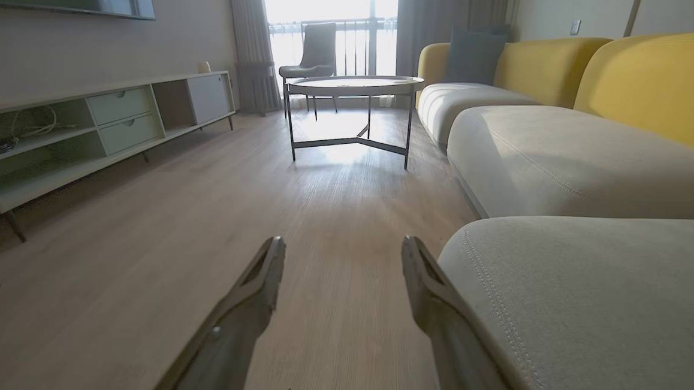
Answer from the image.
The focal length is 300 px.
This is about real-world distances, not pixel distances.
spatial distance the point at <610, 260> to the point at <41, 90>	7.4 ft
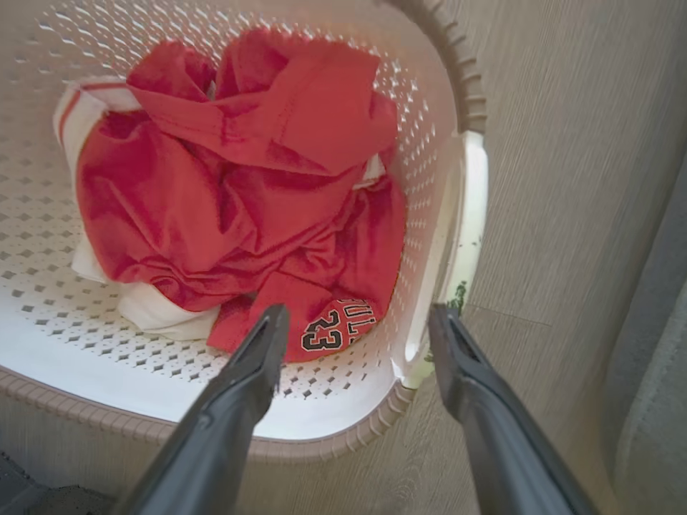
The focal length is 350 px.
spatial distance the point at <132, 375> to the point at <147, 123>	0.5 ft
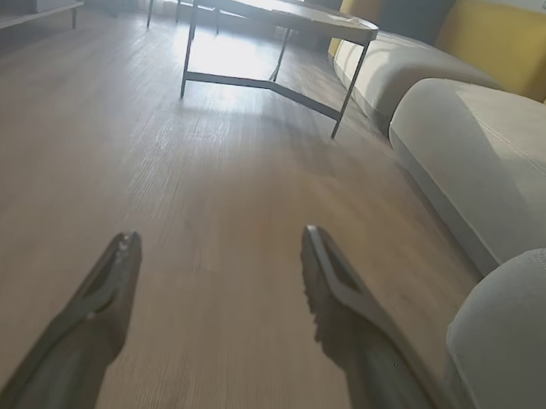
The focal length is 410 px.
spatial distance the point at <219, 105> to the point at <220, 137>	1.2 ft
